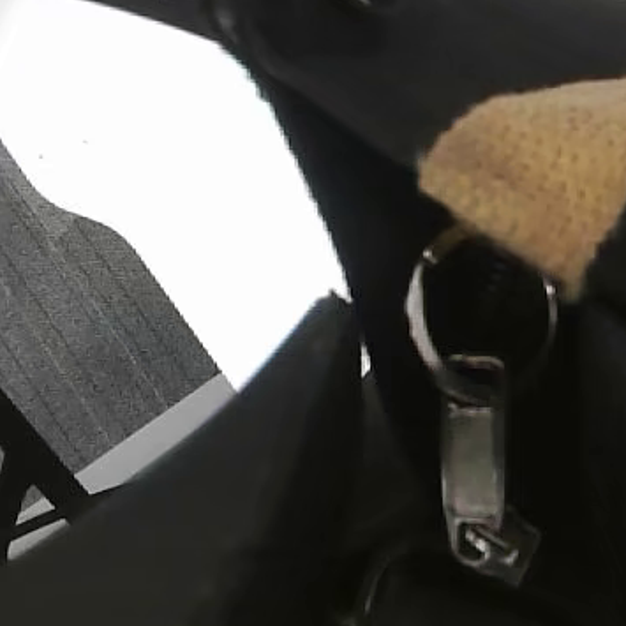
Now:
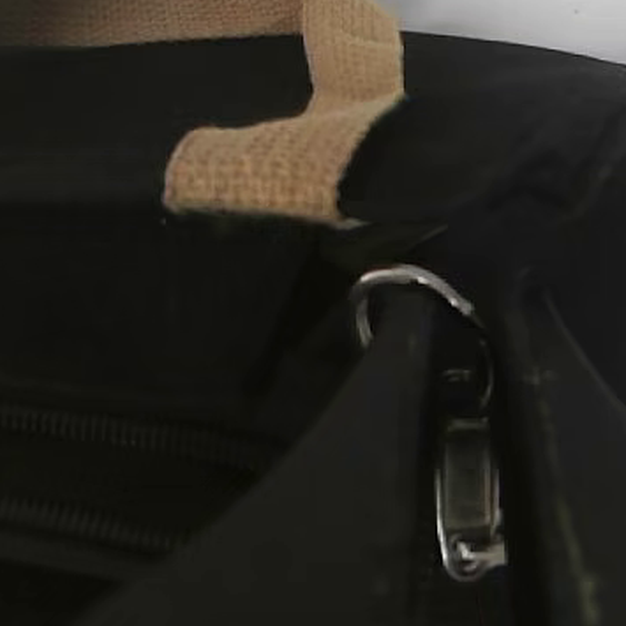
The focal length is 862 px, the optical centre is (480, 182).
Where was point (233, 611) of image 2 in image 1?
on the gripper
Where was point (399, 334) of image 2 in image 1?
on the gripper
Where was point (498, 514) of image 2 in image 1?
on the gripper
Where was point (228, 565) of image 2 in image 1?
on the gripper
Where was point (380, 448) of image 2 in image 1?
on the gripper
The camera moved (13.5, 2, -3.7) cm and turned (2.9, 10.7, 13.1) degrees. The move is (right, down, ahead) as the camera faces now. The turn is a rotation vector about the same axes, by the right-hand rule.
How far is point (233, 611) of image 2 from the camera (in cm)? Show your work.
Match in image 1: it moves with the camera, so can't triangulate
Depth ≈ 5.6 cm
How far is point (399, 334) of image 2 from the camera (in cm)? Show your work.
Match in image 1: it moves with the camera, so can't triangulate
Depth ≈ 10.2 cm
